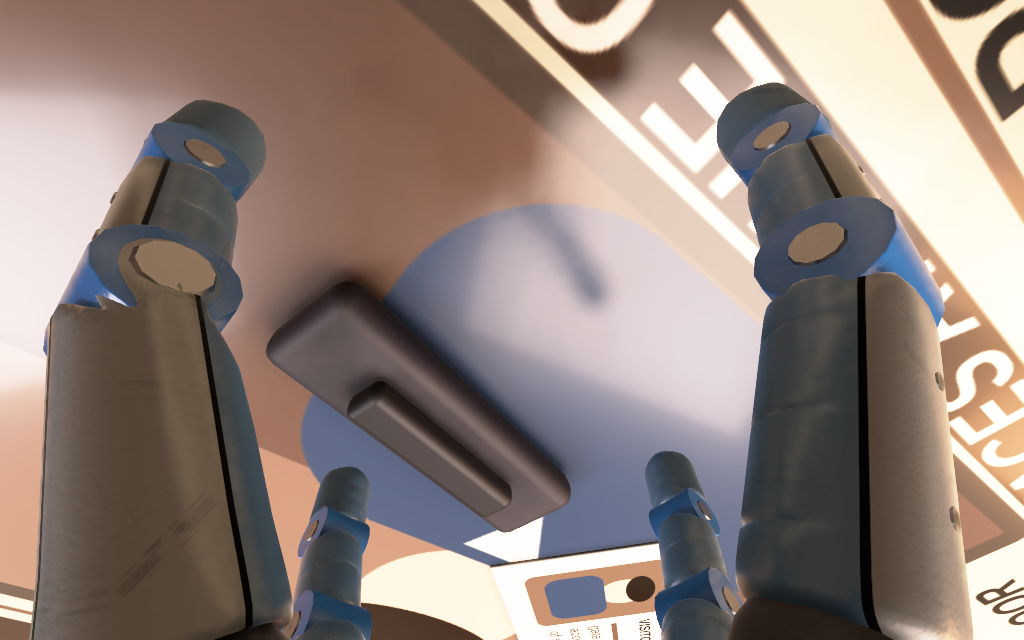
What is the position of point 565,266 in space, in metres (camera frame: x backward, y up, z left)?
(-0.199, 0.024, -0.024)

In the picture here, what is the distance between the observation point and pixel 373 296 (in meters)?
0.20

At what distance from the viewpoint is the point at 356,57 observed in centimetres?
15.3

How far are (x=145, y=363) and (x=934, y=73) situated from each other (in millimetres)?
244

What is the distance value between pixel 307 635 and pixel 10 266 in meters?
0.21

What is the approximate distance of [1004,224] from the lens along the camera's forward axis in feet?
0.65

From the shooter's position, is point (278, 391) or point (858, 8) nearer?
point (858, 8)

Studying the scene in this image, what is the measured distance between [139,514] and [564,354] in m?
0.20

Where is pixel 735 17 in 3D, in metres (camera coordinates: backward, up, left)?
(-0.152, 0.102, -0.075)

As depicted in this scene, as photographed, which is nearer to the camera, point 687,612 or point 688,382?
point 687,612

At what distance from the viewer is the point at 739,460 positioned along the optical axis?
0.28m

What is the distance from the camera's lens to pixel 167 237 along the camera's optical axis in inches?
2.48

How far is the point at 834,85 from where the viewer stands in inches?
6.47

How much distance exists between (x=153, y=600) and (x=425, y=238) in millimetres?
163

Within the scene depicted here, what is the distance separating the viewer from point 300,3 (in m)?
0.14

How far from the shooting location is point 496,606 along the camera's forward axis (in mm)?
361

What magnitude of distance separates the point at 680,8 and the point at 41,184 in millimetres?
242

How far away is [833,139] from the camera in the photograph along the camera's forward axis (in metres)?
0.07

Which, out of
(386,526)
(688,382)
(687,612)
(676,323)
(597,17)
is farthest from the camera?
(386,526)

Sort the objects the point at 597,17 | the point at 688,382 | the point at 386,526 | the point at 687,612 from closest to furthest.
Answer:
the point at 687,612
the point at 597,17
the point at 688,382
the point at 386,526

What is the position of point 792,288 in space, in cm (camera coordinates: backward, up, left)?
(-6.0, 0.4, -3.7)

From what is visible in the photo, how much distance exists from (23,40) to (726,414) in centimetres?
33.3
